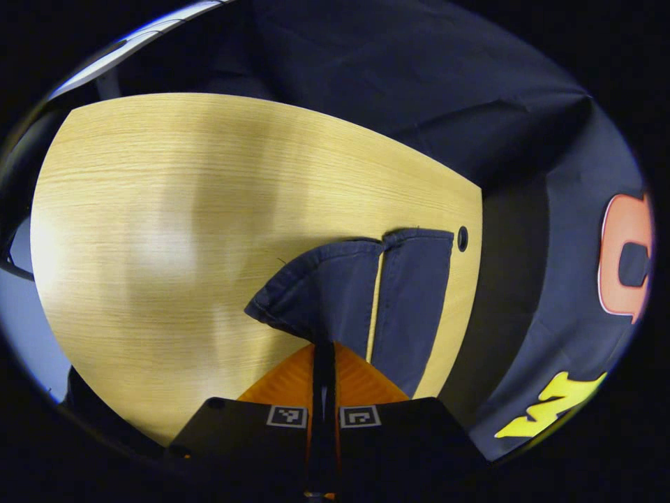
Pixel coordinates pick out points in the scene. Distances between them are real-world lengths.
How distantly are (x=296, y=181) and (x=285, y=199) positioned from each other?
28 mm

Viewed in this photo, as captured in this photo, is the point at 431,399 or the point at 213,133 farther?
the point at 213,133

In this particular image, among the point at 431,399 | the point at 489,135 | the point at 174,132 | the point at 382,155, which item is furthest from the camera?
the point at 489,135

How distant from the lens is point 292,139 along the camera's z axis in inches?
8.91

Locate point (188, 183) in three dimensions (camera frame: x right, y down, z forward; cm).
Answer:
(-14.2, -7.7, 17.5)

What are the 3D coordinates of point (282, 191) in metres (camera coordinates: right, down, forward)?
(-0.057, -0.075, 0.230)

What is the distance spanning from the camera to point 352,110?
54.0 cm

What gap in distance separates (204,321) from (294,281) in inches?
4.45

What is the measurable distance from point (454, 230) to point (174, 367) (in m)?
0.549

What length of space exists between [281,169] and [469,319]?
2.050 ft

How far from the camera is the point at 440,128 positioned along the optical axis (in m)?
0.510

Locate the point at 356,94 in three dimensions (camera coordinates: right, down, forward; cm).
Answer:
(6.4, -50.9, 48.7)

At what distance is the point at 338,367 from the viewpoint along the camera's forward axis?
0.111 meters

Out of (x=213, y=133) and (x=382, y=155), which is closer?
(x=213, y=133)

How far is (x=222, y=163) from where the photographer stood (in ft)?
0.625

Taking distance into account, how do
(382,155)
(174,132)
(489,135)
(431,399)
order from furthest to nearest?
(489,135) → (382,155) → (174,132) → (431,399)

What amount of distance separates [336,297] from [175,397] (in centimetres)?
27.1

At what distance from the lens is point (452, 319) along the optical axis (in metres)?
0.471

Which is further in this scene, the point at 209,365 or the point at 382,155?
the point at 382,155

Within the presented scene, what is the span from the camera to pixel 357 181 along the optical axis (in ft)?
0.921

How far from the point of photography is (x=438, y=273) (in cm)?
39.7

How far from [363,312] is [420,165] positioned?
296 millimetres

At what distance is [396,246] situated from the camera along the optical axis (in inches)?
12.68
